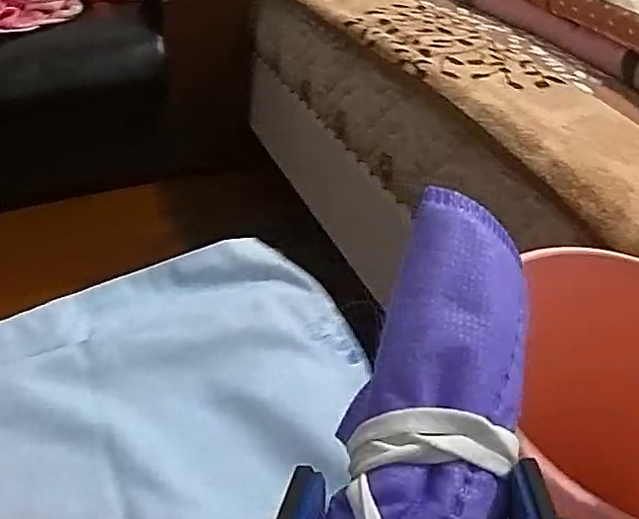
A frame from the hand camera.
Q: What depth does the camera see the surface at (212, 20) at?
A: Around 117.0 centimetres.
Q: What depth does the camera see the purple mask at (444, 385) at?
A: Around 11.4 centimetres.
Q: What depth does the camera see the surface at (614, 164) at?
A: Around 53.2 centimetres.
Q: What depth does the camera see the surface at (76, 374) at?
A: Around 28.3 centimetres.
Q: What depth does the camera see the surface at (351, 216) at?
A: Around 97.5 centimetres.
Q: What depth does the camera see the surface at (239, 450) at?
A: Around 26.6 centimetres.
